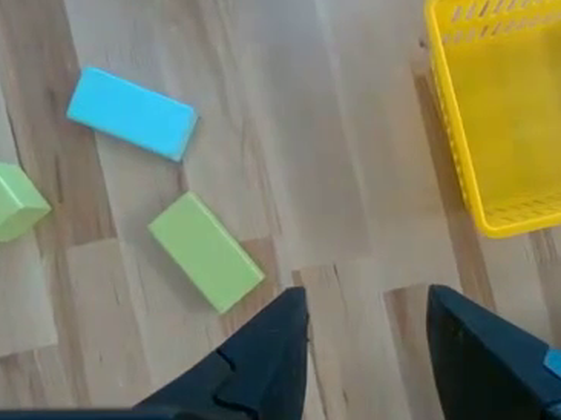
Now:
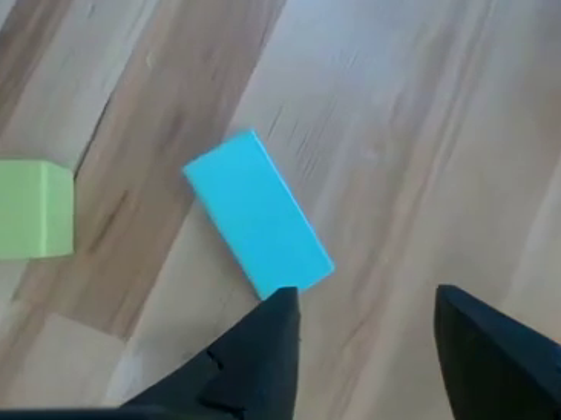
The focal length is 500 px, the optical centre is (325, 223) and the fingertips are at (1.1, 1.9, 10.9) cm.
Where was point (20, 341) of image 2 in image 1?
[61, 275]
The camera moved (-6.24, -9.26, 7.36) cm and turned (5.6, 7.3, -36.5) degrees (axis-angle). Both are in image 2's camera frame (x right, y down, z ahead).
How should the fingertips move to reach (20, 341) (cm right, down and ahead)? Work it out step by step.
Same point in image 1: (61, 275)
Lens distortion: small
Corrected for the turn = (61, 275) rotated by (-5.6, -7.3, 36.5) degrees = (-15, 125)
Parallax in y = 125 − 341 = -216 px
Pixels from centre = 125 − 223 = -98 px
Depth = (focal length × move down − pixels from centre × move ahead) / parallax = (500 × (-9.26) − (-98) × 7.36) / (-216) = (-4630 − (-721.28)) / (-216) = -3908.72 / (-216) = 18.1 cm
Right of the camera ≈ -11.2 cm
Down from the camera ≈ 4.3 cm
From the fingertips = (right, down, depth) − fingertips = (-11.2, 4.3, 18.1) − (1.1, 1.9, 10.9) = (-12.3, 2.4, 7.2) cm
Would closing now pinch that exact spot? no
